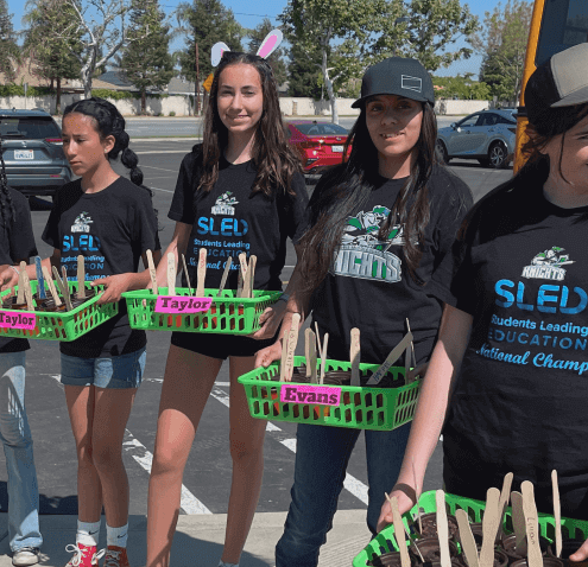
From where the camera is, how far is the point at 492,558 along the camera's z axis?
7.90ft

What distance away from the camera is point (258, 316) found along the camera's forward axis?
348 centimetres

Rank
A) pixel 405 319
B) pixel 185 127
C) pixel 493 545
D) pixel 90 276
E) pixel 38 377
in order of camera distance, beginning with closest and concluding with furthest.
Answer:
pixel 493 545, pixel 405 319, pixel 90 276, pixel 38 377, pixel 185 127

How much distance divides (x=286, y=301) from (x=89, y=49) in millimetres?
2367

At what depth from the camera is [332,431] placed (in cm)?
325

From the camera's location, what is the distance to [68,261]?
3.89 meters

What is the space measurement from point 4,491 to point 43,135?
4311 mm

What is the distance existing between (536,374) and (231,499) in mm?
1623

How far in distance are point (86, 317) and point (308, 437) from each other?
1003mm

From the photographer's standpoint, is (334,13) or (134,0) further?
(134,0)

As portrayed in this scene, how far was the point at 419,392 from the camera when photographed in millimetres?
2857

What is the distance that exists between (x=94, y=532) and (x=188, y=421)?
80 cm

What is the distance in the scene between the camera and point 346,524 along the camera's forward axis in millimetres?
4838

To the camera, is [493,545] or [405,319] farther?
[405,319]

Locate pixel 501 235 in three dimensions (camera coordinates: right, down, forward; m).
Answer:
(0.50, -0.12, 2.52)

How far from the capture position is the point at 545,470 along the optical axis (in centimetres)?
252

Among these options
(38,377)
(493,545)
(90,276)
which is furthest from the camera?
(38,377)

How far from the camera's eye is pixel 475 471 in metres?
2.60

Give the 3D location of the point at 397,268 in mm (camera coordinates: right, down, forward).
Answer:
(309, -44, 3107)

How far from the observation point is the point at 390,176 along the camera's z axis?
3.12 metres

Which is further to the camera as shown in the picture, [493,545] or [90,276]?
[90,276]

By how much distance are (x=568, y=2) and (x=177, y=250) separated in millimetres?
1841

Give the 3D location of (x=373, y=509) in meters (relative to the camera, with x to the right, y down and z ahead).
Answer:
(0.25, 0.70, 3.18)
